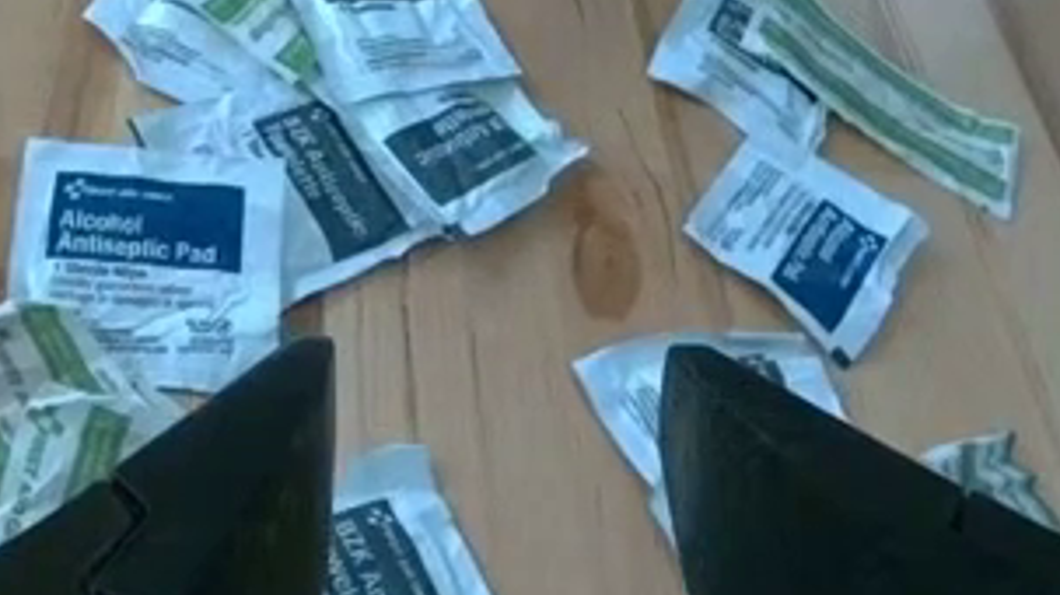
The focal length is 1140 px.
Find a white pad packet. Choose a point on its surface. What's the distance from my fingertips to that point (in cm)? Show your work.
Where the fingertips would meet: pixel (514, 413), depth ≈ 11.0 cm
White pad packet: pixel (148, 229), depth ≈ 22.3 cm
Forward = object depth - fingertip depth = 22.3 - 11.0 = 11.3 cm
Right of the fingertips ≈ -6.1 cm
Down from the fingertips ≈ -1.6 cm
Distance = sqrt(forward^2 + right^2 + down^2) = sqrt(11.3^2 + (-6.1)^2 + (-1.6)^2) = 12.9 cm
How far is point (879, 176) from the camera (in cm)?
30.0
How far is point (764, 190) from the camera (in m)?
0.28
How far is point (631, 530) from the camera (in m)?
0.22
